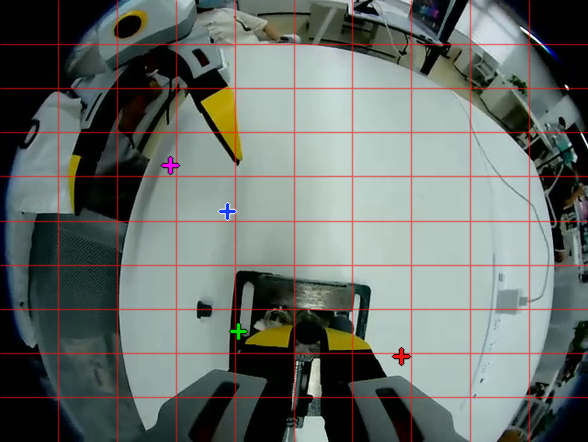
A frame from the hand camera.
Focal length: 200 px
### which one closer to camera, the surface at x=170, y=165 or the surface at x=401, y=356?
The surface at x=401, y=356.

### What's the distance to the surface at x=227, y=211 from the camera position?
20.0 centimetres.

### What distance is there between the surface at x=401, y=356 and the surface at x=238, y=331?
18.6 centimetres.

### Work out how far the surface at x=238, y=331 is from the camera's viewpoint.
17.2 centimetres.

